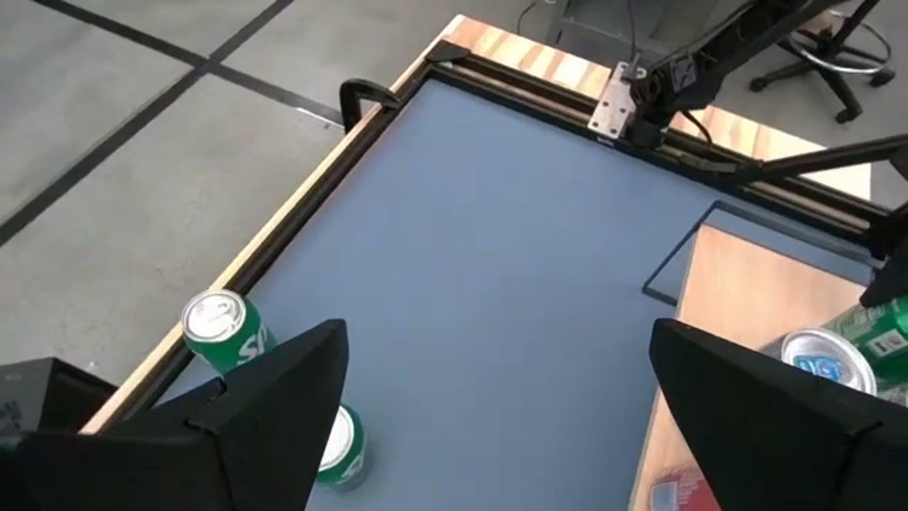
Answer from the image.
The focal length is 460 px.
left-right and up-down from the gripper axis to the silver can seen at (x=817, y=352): 20.8 cm to the right and 9.2 cm down.
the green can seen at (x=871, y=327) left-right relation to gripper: Right.
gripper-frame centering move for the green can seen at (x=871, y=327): 26.5 cm to the right and 9.0 cm down.
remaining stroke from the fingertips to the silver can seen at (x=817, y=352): 14.4 cm.
